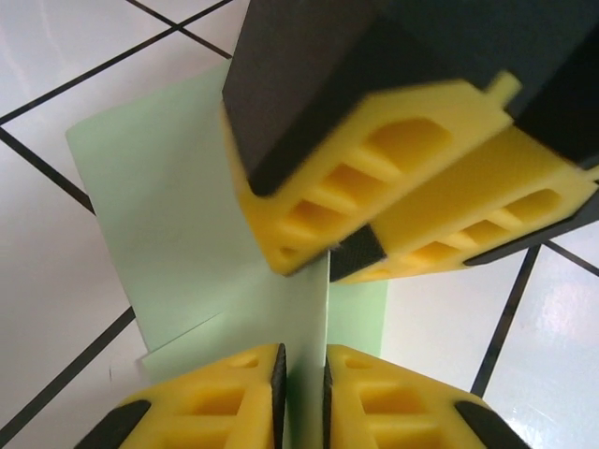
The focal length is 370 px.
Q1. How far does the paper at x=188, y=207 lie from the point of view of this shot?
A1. 5 inches

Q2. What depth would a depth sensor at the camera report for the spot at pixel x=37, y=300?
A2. 4 inches

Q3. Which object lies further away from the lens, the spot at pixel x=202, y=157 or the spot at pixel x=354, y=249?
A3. The spot at pixel x=202, y=157

